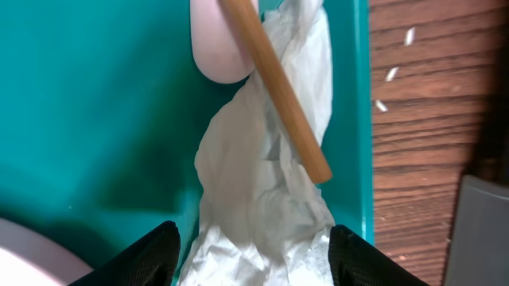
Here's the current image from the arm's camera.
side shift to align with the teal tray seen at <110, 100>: 5.1 cm left
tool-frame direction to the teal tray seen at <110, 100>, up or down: up
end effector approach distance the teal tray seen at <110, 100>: 1.8 cm
